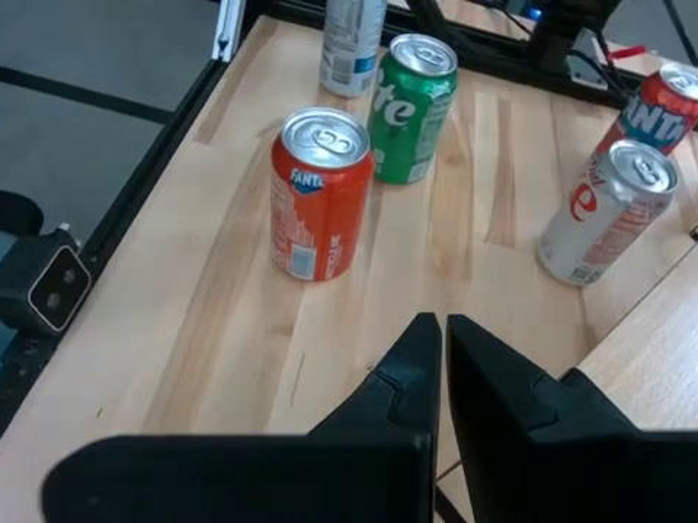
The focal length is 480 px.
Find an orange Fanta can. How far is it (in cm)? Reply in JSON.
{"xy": [322, 195], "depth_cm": 28.6}
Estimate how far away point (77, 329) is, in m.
0.307
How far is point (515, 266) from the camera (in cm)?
42.3
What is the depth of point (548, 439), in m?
0.056
